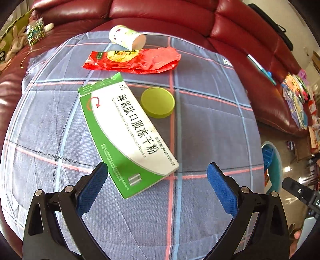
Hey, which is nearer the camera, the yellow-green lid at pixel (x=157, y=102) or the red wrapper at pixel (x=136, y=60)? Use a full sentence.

Between the red wrapper at pixel (x=136, y=60) and the yellow-green lid at pixel (x=157, y=102), the nearer to the camera turns out to be the yellow-green lid.

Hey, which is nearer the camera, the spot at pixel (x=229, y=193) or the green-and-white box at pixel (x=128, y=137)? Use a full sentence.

Between the green-and-white box at pixel (x=128, y=137) and the spot at pixel (x=229, y=193), the nearer to the camera turns out to be the spot at pixel (x=229, y=193).

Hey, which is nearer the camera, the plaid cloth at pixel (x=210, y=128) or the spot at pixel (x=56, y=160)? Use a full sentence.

Between the spot at pixel (x=56, y=160) and the plaid cloth at pixel (x=210, y=128), the nearer to the camera turns out to be the spot at pixel (x=56, y=160).

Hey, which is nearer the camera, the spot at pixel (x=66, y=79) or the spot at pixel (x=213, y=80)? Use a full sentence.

Between the spot at pixel (x=213, y=80) and the spot at pixel (x=66, y=79), the nearer to the camera turns out to be the spot at pixel (x=66, y=79).

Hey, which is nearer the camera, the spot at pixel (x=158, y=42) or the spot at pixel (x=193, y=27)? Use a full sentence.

Between the spot at pixel (x=193, y=27) and the spot at pixel (x=158, y=42), the nearer to the camera turns out to be the spot at pixel (x=158, y=42).

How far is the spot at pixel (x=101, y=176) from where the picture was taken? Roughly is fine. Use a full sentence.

From the lens, the spot at pixel (x=101, y=176) is about 10 centimeters away.

